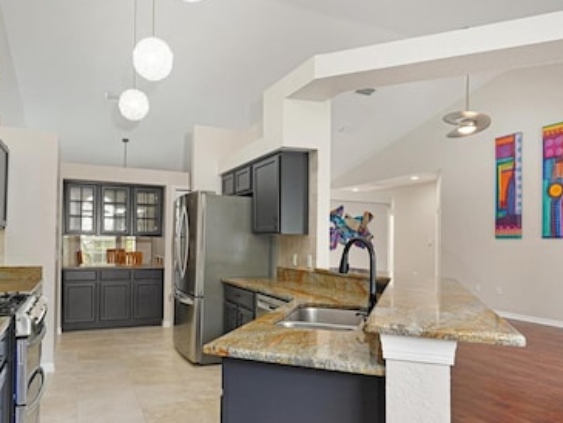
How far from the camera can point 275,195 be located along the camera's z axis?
3871 millimetres

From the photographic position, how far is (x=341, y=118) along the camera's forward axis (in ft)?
24.9

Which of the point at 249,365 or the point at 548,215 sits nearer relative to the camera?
the point at 249,365

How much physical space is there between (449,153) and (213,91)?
4598 mm

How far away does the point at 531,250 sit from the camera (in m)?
6.74

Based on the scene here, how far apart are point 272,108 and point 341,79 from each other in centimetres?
84

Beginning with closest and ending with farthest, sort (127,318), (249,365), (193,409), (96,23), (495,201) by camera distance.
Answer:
(249,365)
(193,409)
(96,23)
(127,318)
(495,201)

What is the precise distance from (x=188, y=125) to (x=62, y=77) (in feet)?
6.38

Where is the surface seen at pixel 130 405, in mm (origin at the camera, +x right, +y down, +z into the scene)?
(-1173, 1494, 2903)

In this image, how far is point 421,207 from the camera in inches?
379

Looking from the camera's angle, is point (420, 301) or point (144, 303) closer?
point (420, 301)

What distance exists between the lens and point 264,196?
4.09 metres

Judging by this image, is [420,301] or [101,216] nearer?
[420,301]

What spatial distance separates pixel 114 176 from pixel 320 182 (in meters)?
3.62

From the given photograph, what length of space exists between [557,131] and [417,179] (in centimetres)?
289

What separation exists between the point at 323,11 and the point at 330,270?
3068mm

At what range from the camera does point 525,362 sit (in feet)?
14.4

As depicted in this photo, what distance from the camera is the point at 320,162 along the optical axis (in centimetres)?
379

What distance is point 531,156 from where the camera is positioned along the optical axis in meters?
6.81

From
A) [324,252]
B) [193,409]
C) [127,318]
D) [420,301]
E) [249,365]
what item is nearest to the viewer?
[249,365]

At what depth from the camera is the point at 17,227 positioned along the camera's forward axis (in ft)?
12.1

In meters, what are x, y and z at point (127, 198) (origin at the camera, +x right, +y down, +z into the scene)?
(-2.43, -0.20, 6.07)

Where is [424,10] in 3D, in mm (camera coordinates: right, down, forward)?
(1510, -2164, 4727)
